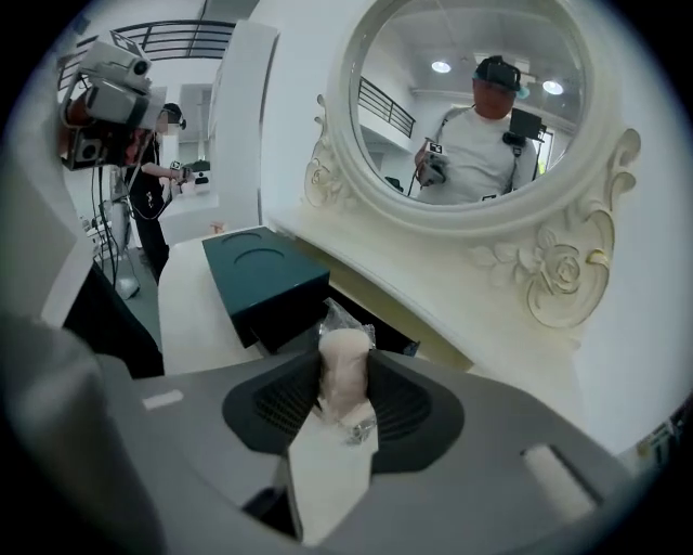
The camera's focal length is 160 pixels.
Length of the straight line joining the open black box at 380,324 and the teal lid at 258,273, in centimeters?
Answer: 19.1 cm
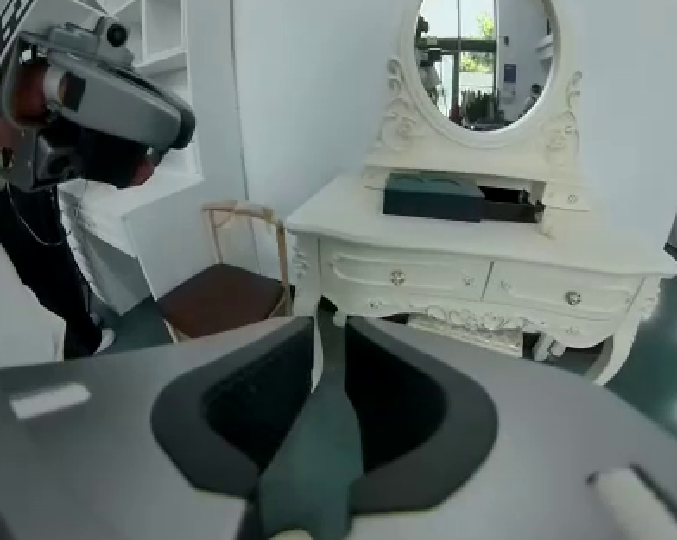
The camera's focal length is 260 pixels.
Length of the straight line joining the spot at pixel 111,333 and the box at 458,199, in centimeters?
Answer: 168.2 cm
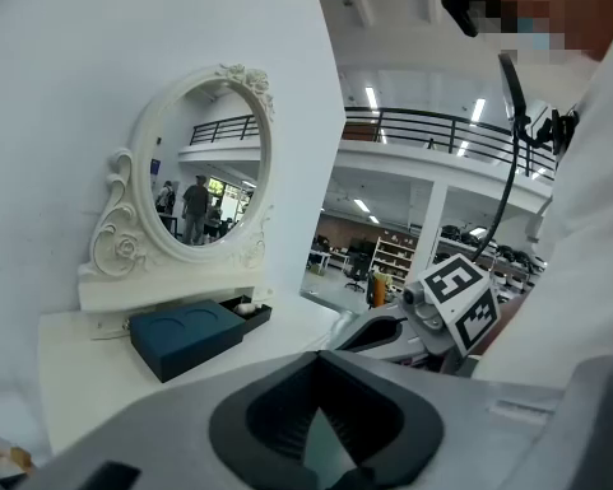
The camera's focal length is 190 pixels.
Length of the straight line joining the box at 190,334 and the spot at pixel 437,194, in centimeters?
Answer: 340.8 cm
